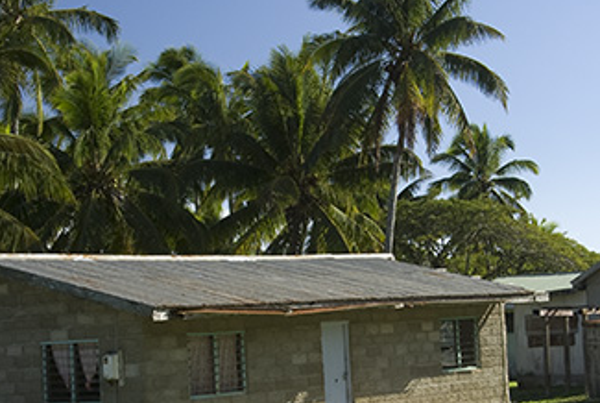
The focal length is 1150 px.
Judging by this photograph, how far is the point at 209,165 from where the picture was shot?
34.7 metres

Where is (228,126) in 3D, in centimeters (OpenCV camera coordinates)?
(-223, -230, 3650)

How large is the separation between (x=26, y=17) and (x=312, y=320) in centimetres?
1838

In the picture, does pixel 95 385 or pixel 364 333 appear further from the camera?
pixel 364 333

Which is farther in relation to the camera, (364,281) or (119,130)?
(119,130)

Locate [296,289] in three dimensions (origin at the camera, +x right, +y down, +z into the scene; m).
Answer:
(-0.06, 1.55, 20.34)

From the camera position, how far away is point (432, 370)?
862 inches

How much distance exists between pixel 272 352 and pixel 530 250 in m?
28.6

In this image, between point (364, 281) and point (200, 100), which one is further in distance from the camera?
point (200, 100)

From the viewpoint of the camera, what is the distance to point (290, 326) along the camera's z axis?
19.3 meters

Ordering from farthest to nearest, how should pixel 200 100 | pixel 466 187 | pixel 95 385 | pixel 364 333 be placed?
pixel 466 187 → pixel 200 100 → pixel 364 333 → pixel 95 385

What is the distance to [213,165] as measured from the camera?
34.7 m

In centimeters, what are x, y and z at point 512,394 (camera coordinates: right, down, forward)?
(585, 531, 3127)

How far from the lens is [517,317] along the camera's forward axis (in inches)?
1320

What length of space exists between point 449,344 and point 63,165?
1570 centimetres

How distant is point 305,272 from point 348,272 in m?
1.13

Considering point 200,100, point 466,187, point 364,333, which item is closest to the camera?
point 364,333

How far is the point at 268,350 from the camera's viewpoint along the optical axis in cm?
1891

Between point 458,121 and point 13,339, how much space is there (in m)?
17.6

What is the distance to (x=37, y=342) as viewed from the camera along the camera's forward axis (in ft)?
59.5

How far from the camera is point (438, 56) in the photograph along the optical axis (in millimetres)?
32945

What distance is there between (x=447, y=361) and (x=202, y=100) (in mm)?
18166

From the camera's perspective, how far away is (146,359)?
16843 mm
